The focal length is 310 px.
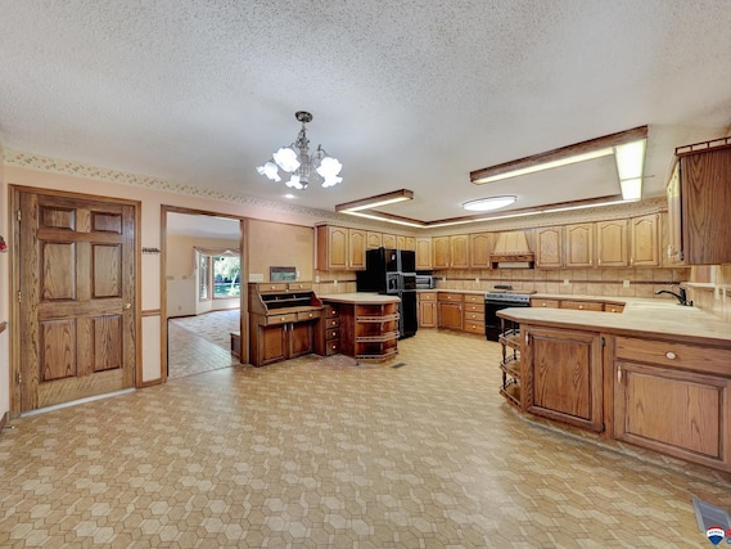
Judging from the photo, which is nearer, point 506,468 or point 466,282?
point 506,468

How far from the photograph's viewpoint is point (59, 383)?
10.3 feet

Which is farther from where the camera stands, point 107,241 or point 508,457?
point 107,241

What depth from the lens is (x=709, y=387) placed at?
5.88 feet

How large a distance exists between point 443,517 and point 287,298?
3617 millimetres

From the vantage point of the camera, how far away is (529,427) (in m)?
2.53

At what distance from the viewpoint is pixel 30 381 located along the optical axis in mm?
3014

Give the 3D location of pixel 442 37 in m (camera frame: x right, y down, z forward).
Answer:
(0.36, -1.10, 1.42)

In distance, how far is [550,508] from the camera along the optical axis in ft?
5.43

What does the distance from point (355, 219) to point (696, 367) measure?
4.96 m

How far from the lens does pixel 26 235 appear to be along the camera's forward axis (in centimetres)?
299

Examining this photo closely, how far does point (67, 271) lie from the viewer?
320 centimetres

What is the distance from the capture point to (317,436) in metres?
2.46

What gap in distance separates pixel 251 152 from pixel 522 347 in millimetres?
2933

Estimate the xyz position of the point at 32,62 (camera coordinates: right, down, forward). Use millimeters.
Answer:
(-1735, -1109, 1672)

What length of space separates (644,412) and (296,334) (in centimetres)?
395

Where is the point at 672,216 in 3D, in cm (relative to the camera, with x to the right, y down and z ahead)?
(261, -49, 253)

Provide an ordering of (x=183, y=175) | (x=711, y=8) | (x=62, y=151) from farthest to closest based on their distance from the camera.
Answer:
(x=183, y=175)
(x=62, y=151)
(x=711, y=8)

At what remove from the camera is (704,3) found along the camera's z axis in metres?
1.21

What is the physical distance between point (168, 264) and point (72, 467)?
761 cm

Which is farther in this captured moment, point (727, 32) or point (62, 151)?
point (62, 151)

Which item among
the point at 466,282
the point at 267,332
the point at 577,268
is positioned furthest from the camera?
the point at 466,282

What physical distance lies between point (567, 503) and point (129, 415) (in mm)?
3510
